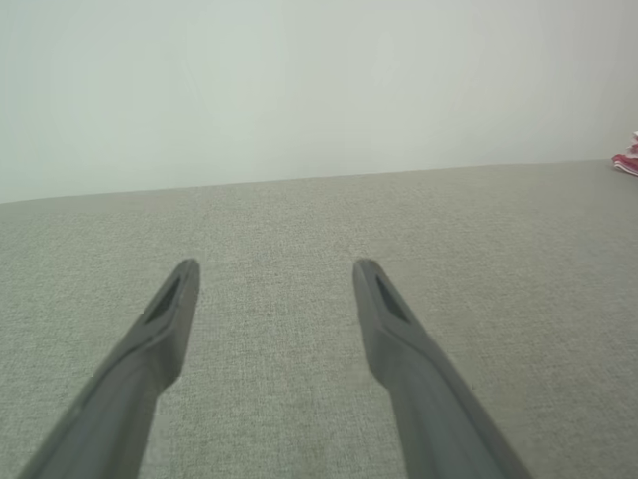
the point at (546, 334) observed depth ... 24.9 cm
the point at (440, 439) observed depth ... 6.5 cm
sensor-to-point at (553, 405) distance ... 21.1 cm
